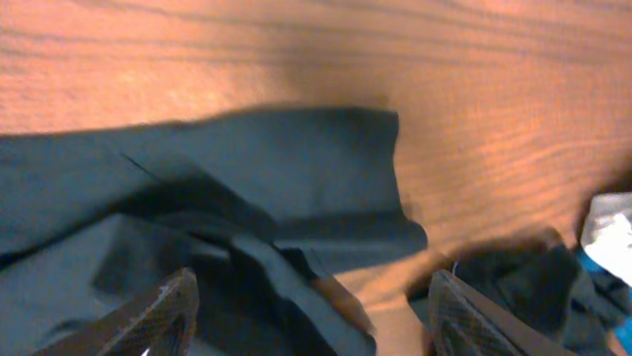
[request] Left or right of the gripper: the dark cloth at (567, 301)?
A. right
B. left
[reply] A
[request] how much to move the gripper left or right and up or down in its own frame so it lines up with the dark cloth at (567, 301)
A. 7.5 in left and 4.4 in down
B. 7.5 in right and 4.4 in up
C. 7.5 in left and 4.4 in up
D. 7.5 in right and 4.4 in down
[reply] D
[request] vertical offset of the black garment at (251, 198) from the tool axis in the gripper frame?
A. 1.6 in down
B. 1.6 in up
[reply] A
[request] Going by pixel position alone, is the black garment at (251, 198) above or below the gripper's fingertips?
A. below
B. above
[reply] B
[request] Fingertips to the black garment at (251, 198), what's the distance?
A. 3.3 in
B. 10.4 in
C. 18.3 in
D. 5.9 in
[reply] D
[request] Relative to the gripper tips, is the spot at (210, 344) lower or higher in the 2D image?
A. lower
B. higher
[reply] A
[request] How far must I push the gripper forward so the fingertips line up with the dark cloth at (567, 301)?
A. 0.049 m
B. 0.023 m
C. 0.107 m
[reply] C
